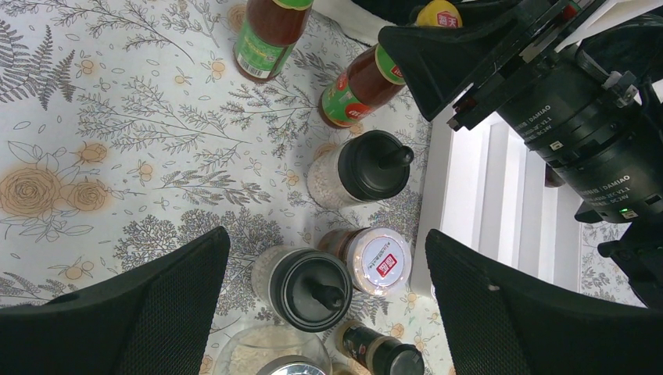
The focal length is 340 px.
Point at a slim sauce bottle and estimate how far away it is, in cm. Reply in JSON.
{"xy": [277, 17], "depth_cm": 26.5}
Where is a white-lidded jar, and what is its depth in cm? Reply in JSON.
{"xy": [371, 249], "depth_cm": 29.4}
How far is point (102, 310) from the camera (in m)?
0.066
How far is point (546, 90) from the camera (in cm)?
19.3
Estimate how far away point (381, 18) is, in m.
0.374
